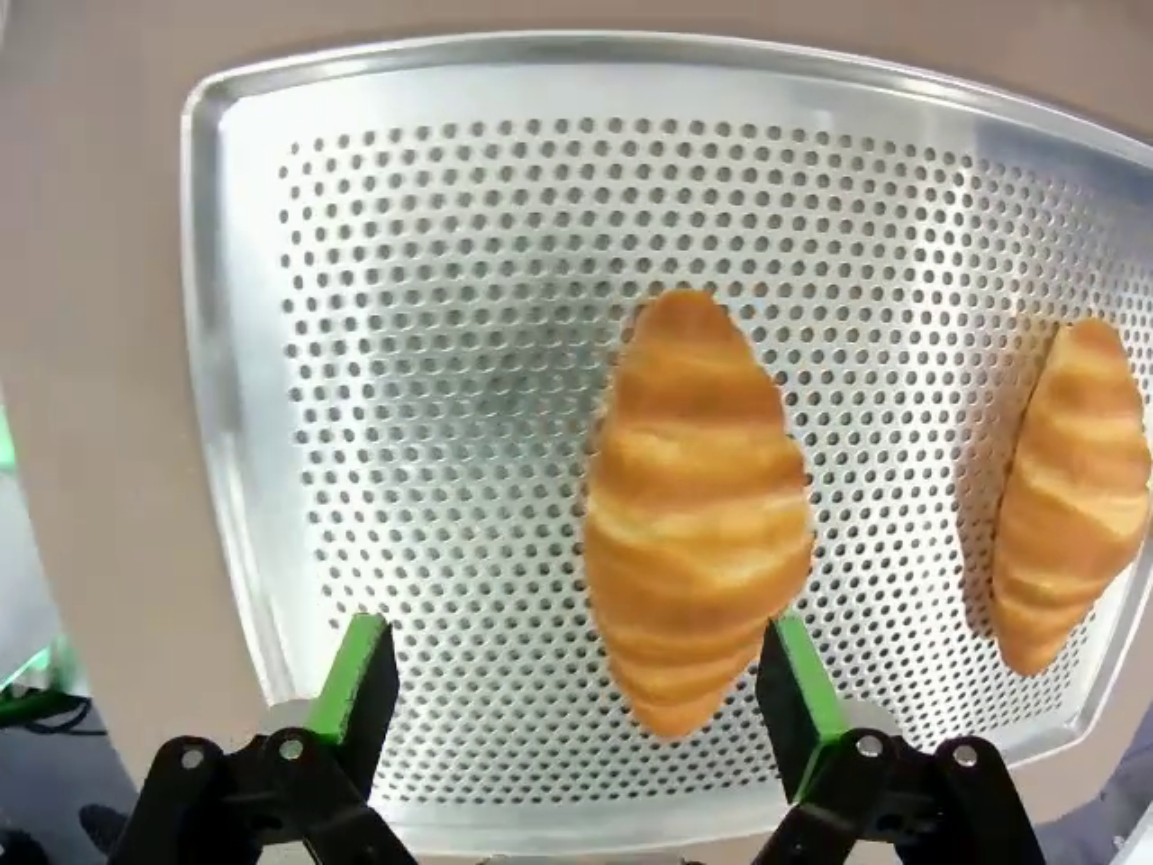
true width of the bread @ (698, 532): 0.061 m.
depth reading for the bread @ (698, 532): 0.164 m.
